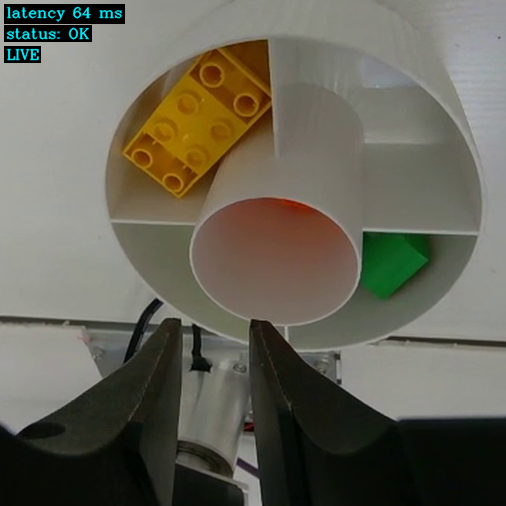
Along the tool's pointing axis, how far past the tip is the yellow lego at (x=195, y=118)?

91 mm.

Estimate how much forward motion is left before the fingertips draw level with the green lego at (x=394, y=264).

67 mm.

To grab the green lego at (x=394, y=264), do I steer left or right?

Right.

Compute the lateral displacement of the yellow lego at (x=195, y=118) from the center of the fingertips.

7 mm left.

